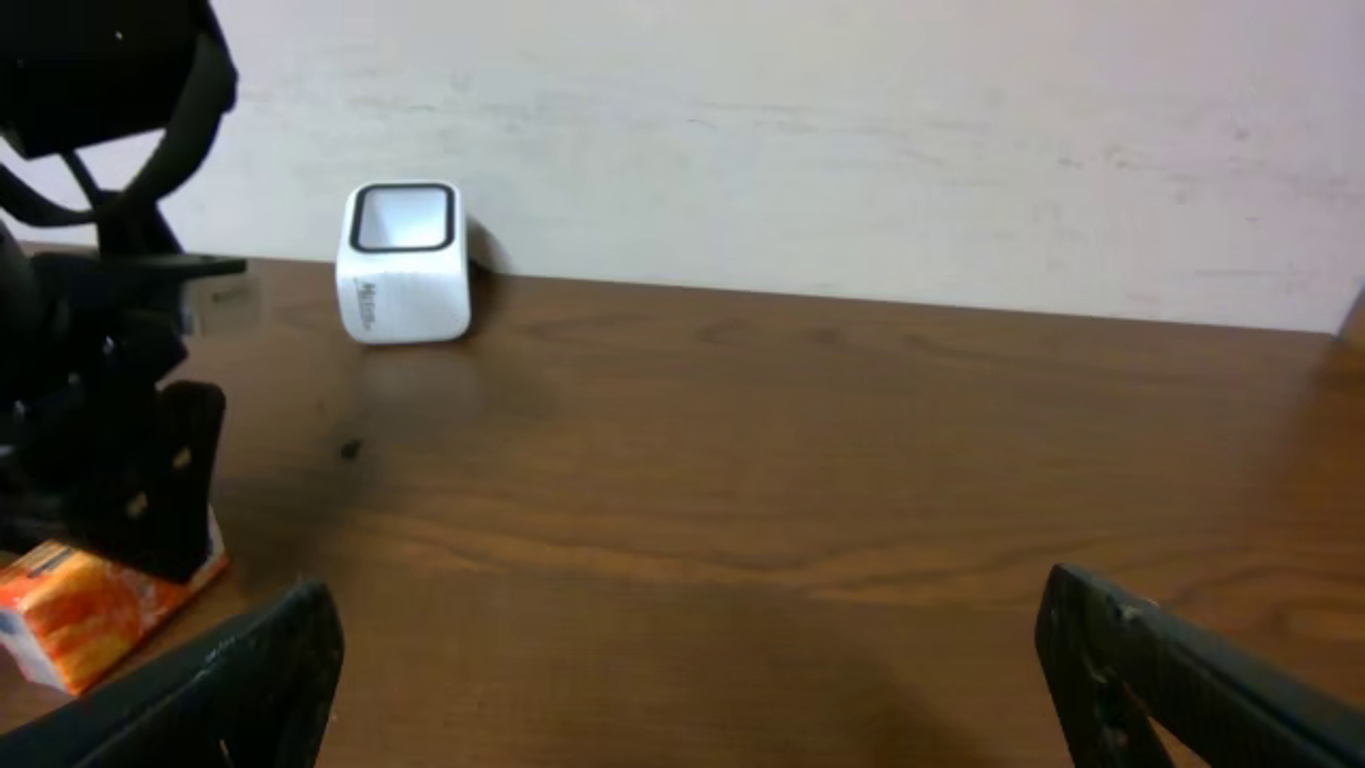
Input: hey which is further back, the packet or the scanner
Output: scanner
Input: the scanner how wide
In inches, please. Leave out the unit.
Output: 3.5
